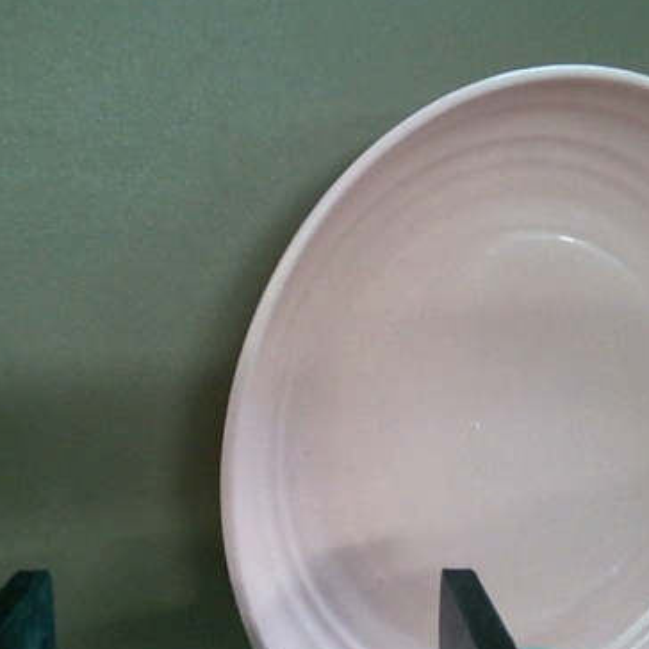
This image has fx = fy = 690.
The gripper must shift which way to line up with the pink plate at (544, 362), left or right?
Right
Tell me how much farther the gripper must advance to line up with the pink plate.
About 4.1 cm
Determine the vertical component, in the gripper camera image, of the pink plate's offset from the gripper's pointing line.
Up 4.8 cm
